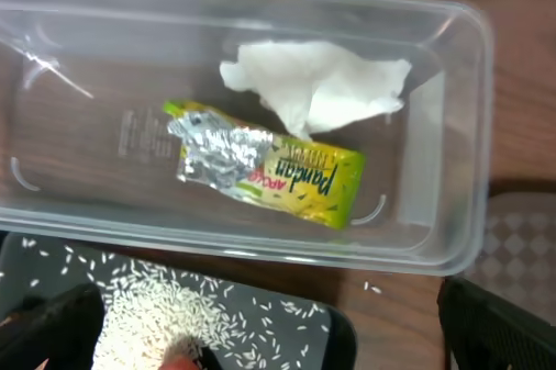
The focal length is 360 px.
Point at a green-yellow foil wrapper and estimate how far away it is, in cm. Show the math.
Location: (269, 166)
Edges: (182, 140), (356, 194)
Size in pixels = √((356 - 182)² + (194 - 140)²) = 182 px
Real size ≈ 12.4 cm
Distance from the camera = focal length · real size / size in pixels = 360 · 12.4 / 182 = 24.5 cm
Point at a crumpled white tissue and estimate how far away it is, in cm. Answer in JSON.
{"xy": [319, 85], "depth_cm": 21.4}
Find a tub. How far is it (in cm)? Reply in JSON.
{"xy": [84, 41], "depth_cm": 25.7}
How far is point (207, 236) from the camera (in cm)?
19.1
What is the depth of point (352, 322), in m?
0.257
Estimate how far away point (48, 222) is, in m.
0.172
